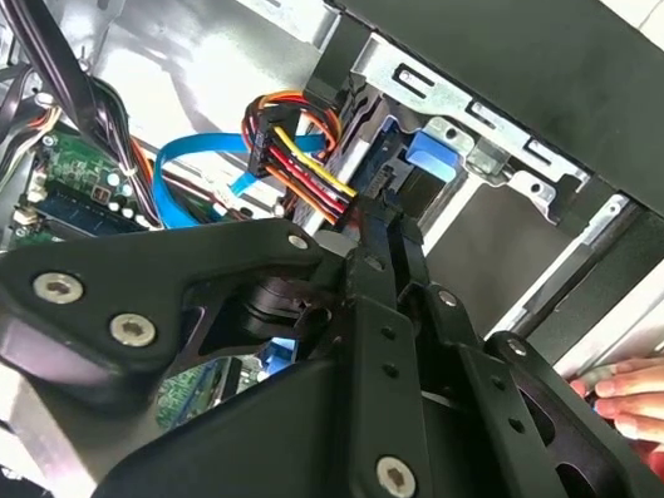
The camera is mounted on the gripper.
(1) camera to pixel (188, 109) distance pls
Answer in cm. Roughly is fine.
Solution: Approx. 32 centimeters
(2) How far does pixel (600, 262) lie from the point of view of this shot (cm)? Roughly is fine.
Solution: Approx. 16 centimeters
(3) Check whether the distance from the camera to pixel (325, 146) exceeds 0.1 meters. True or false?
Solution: True
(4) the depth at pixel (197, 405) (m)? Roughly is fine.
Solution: Approx. 0.36 meters
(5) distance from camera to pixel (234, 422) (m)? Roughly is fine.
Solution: Approx. 0.07 meters
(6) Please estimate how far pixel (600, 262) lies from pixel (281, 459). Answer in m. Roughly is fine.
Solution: Approx. 0.14 meters
